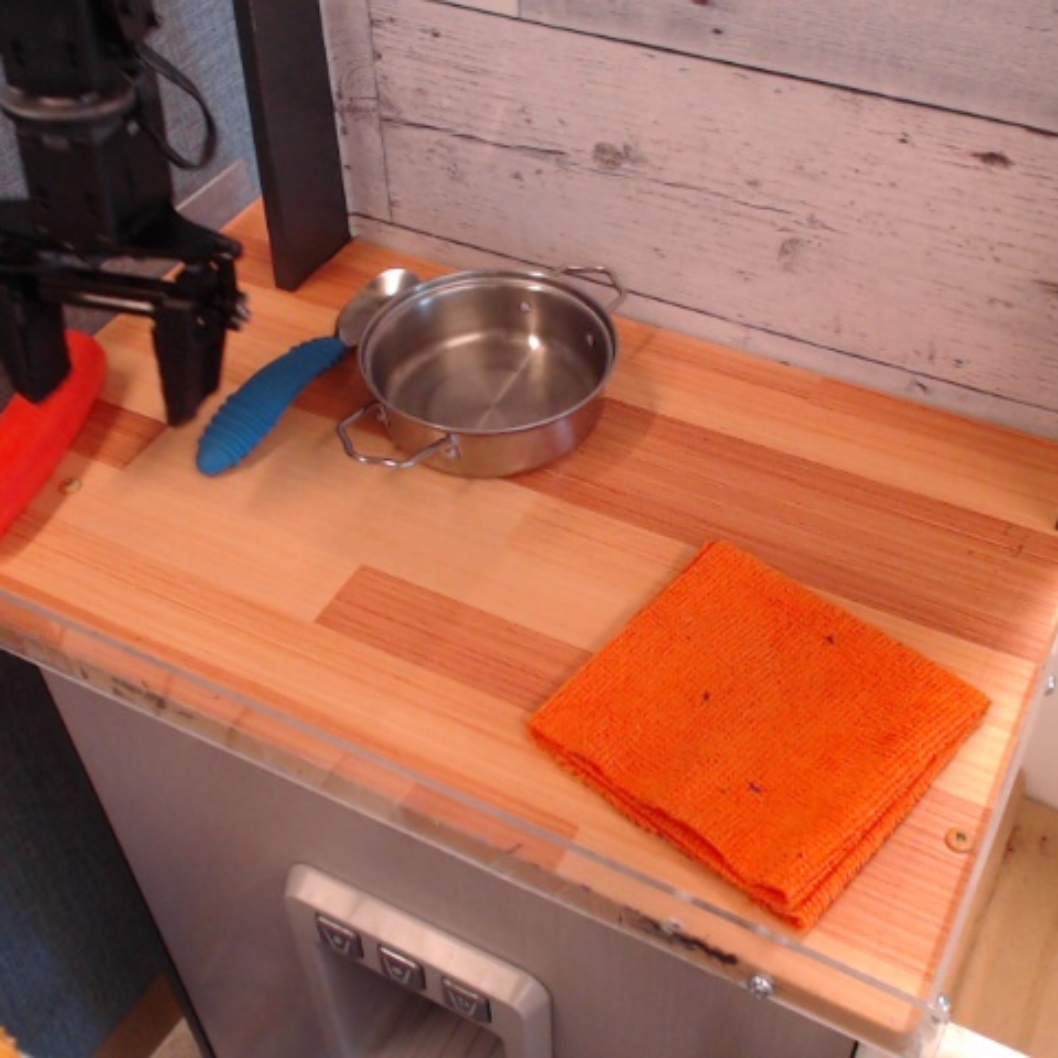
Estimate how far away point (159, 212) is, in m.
0.448
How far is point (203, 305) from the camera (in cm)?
43.8
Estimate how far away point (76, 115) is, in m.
0.397
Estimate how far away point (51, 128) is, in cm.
40.7
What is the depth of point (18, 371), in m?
0.462
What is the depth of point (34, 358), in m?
0.466
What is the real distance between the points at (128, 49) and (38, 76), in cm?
2.8
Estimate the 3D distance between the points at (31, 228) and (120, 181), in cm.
3.6
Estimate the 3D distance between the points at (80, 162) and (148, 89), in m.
0.039
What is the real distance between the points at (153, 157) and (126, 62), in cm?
3.1
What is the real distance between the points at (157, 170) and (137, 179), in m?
0.014
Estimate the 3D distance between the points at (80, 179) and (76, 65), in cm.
3.5
